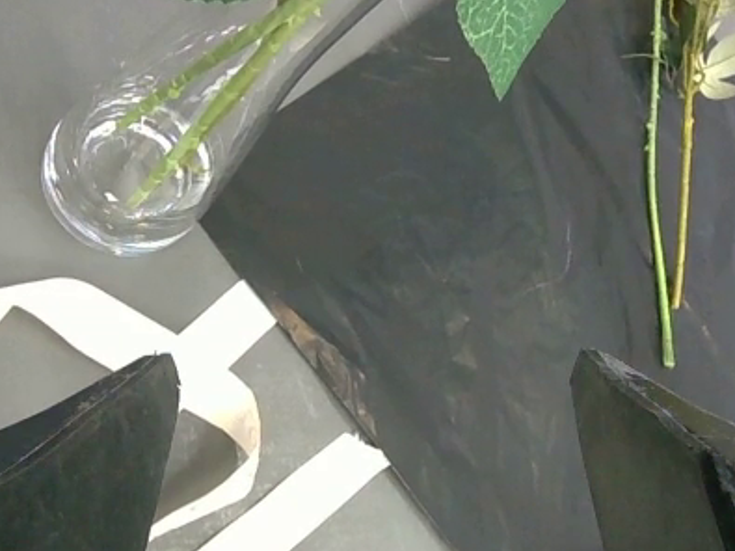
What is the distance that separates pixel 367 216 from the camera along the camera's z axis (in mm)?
384

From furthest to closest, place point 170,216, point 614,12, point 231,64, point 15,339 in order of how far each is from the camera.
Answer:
1. point 614,12
2. point 170,216
3. point 15,339
4. point 231,64

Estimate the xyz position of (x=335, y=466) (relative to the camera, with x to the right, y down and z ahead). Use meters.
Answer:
(-0.015, 0.090, 0.342)

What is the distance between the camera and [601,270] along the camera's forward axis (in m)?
0.483

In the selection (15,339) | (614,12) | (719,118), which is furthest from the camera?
(719,118)

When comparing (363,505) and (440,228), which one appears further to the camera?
(440,228)

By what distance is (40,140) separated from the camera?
0.983 feet

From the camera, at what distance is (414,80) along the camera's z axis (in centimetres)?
42.5

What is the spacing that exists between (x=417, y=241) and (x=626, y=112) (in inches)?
9.56

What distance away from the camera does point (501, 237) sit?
1.430 feet

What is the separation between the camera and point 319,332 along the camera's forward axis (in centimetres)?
35.2

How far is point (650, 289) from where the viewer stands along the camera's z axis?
0.510 m

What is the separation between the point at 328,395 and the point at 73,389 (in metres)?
0.117

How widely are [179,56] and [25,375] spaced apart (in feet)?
0.536

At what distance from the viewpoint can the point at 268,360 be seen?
336 millimetres

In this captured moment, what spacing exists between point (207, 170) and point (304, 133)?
94mm

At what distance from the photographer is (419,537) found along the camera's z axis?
0.359m

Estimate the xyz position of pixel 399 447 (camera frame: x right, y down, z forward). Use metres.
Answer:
(0.016, 0.086, 0.362)

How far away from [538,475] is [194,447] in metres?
0.203

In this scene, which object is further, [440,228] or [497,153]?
[497,153]

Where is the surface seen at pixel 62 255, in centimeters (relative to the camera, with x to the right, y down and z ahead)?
(-12.4, -0.8, 29.5)

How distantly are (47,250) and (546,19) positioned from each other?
0.245m

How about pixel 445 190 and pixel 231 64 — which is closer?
pixel 231 64
